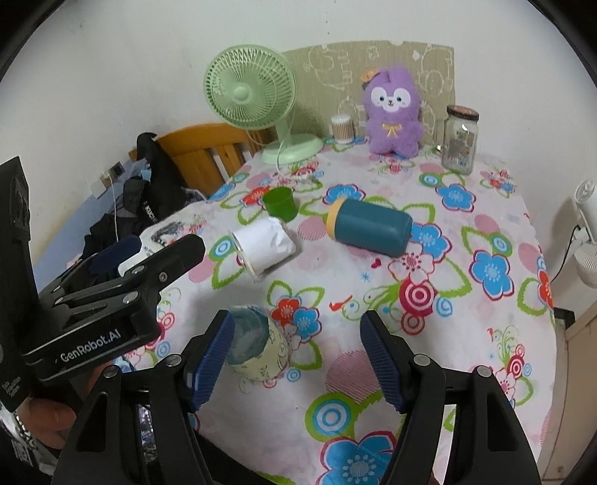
dist the spot at (274, 206) to the spot at (188, 208) (centimetres)	55
dist the spot at (371, 118) to the spot at (261, 322) (centimetres)	50
dist the spot at (306, 176) to the spot at (424, 143) (centimetres)	35
greater camera distance (the spot at (274, 206), the spot at (261, 322))	spot at (274, 206)
nearer the camera, the spot at (188, 208) or the spot at (371, 118)	spot at (371, 118)
